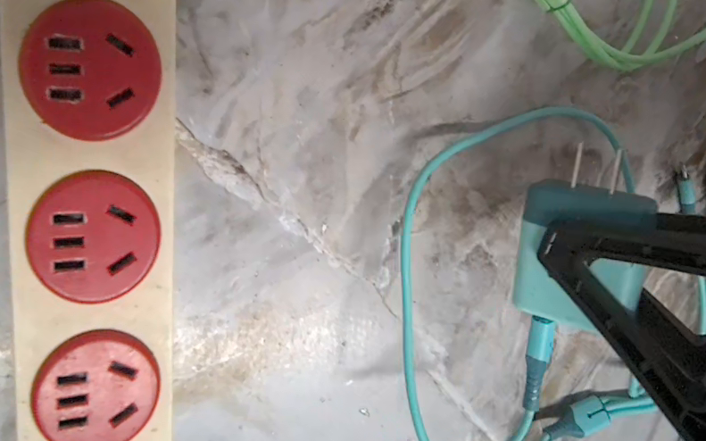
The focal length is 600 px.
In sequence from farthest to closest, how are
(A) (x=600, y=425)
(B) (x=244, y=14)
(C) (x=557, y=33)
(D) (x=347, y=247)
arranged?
(A) (x=600, y=425) → (C) (x=557, y=33) → (D) (x=347, y=247) → (B) (x=244, y=14)

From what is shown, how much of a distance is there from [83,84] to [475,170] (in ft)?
0.545

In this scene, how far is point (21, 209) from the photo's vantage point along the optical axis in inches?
6.20

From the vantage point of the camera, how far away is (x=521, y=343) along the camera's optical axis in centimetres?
30.0

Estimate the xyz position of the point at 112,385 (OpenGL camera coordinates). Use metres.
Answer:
(-0.073, -0.046, -0.180)

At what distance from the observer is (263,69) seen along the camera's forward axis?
0.688ft

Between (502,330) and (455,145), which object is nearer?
(455,145)

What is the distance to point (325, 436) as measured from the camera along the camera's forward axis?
258 mm

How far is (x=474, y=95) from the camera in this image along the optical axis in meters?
0.255

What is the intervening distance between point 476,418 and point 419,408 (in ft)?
0.123

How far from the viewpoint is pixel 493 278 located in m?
0.282

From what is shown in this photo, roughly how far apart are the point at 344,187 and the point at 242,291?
0.054m

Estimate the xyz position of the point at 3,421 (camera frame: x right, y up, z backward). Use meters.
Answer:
(-0.116, -0.061, -0.196)

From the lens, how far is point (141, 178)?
6.76 inches

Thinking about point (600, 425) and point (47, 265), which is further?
point (600, 425)

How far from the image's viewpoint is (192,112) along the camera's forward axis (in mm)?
201

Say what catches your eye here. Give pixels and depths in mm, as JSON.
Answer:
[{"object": "power strip", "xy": [87, 161], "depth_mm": 163}, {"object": "teal plug adapter", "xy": [562, 209], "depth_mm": 215}]

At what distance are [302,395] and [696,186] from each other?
0.240 meters
